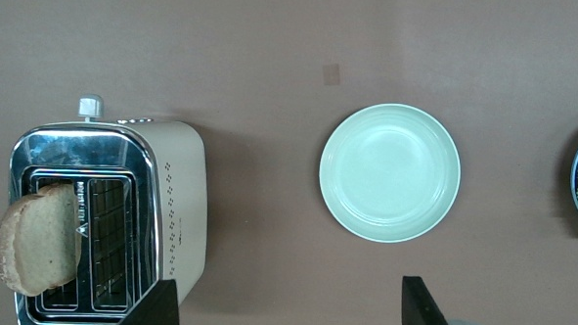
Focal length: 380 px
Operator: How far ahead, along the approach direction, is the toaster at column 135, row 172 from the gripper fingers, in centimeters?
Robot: 21.4 cm
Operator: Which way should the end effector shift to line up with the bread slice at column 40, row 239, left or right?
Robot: left
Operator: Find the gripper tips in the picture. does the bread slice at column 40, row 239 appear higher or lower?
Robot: higher
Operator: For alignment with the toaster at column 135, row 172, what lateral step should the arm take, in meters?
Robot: left: 0.170 m
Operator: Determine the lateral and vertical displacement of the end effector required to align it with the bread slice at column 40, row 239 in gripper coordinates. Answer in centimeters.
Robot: left: 25.8 cm; down: 4.9 cm
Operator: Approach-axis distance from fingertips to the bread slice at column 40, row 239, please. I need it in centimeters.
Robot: 19.7 cm
